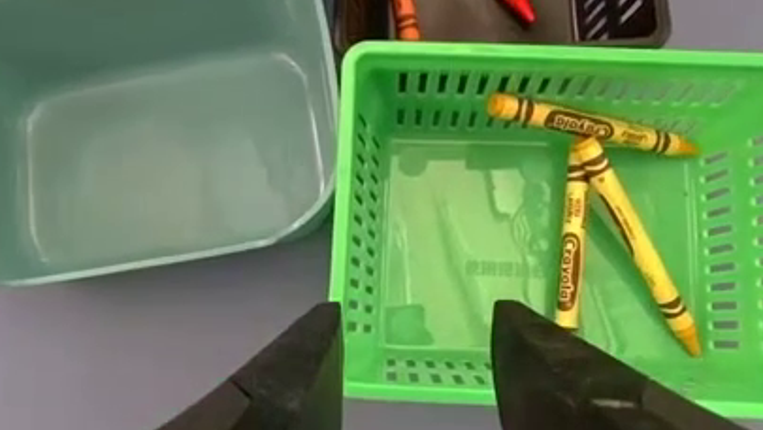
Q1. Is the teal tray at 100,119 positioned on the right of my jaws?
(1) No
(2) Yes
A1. (1)

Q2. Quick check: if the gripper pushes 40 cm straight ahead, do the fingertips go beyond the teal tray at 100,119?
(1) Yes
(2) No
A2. (1)

